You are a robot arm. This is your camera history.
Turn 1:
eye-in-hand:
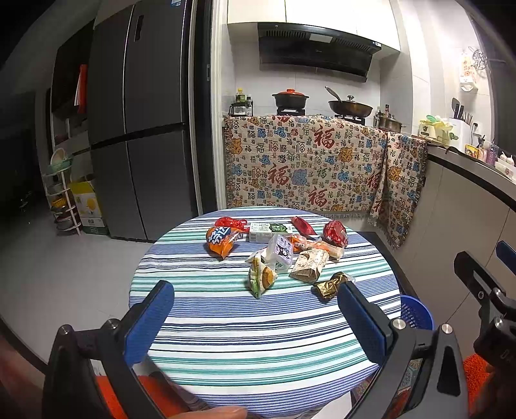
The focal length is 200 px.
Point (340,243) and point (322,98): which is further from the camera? point (322,98)
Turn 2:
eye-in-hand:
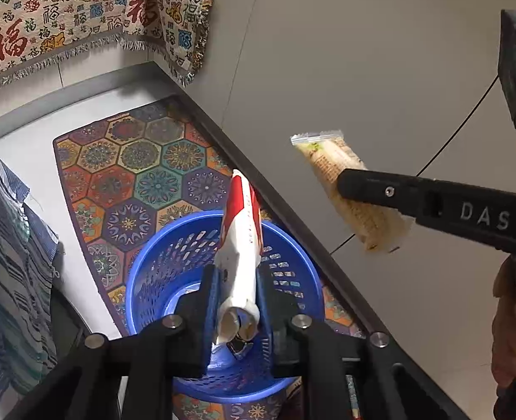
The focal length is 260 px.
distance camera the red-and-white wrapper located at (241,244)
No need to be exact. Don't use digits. ten centimetres
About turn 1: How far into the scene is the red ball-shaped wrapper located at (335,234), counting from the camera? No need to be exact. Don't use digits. fifty-one centimetres
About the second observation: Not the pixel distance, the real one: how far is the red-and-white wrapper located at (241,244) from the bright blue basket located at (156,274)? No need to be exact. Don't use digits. thirty centimetres
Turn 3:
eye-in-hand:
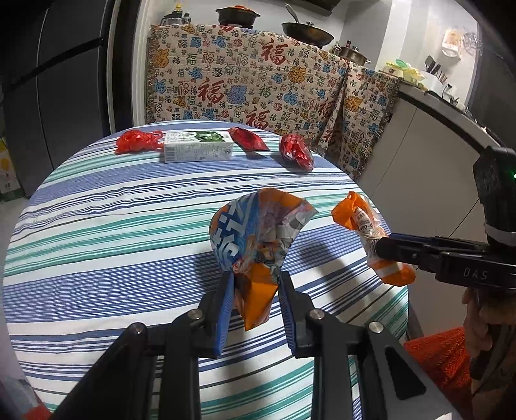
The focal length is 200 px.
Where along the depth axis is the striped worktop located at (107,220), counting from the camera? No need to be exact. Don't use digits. twenty centimetres
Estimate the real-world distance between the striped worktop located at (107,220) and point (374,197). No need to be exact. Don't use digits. ninety-eight centimetres
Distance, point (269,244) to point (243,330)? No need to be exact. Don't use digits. ten centimetres
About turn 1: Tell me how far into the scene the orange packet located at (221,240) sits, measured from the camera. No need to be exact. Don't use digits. forty-eight centimetres
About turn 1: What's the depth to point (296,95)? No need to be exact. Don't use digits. one hundred seven centimetres
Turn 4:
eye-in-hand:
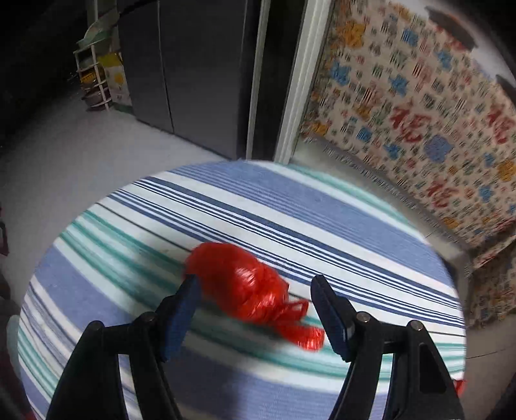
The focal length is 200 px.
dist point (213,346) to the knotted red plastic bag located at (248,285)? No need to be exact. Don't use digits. seven centimetres
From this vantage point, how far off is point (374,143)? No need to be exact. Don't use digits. forty-nine centimetres
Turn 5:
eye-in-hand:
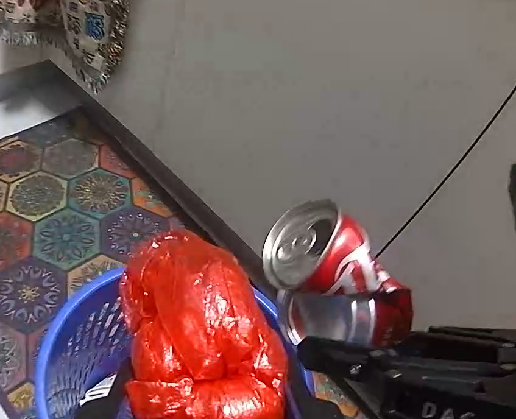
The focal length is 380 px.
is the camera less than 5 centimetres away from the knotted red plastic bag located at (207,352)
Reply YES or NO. NO
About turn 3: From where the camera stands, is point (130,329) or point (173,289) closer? point (130,329)
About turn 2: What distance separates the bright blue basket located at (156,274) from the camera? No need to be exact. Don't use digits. thirty-five centimetres
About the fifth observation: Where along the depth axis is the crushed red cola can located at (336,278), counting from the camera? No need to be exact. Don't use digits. seventeen centimetres
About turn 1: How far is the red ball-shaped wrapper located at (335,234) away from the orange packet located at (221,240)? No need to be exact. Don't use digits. thirty-one centimetres
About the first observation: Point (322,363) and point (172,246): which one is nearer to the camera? point (322,363)
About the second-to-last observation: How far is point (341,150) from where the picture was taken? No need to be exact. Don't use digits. fifty-eight centimetres
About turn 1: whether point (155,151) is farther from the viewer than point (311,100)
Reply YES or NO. NO
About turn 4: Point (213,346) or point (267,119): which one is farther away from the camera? point (267,119)
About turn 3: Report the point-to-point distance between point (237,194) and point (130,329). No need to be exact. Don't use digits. twenty-three centimetres
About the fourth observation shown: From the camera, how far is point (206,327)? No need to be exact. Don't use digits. fourteen centimetres
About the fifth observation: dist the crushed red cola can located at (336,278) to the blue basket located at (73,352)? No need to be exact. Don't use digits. thirty centimetres
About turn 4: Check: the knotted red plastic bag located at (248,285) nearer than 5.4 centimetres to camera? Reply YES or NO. NO
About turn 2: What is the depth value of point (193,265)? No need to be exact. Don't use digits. forty-four centimetres
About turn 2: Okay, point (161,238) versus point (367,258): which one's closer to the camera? point (161,238)
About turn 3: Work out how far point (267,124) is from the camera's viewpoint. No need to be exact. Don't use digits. ninety-two centimetres
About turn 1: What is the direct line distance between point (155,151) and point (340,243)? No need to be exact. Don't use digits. one hundred nine centimetres
